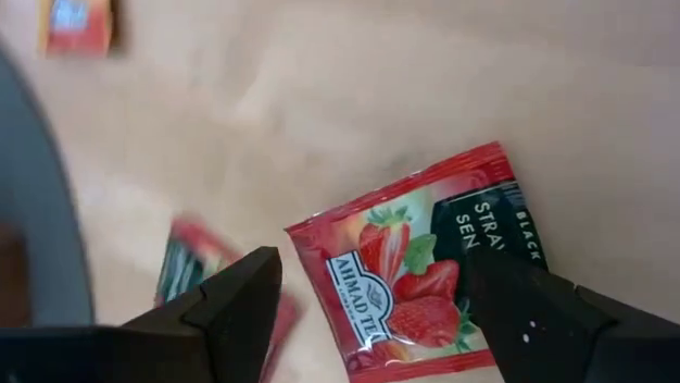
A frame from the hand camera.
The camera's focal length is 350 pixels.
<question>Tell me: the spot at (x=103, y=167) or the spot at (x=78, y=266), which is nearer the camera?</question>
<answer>spot at (x=103, y=167)</answer>
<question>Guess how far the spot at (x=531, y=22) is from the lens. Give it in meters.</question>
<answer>0.081</answer>
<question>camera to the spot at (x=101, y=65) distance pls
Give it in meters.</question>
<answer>0.152</answer>
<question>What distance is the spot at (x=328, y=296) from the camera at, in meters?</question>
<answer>0.121</answer>
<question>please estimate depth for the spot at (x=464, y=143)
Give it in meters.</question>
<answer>0.094</answer>
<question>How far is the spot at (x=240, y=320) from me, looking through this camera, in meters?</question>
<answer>0.071</answer>
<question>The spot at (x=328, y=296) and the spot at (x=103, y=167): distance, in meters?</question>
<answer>0.129</answer>
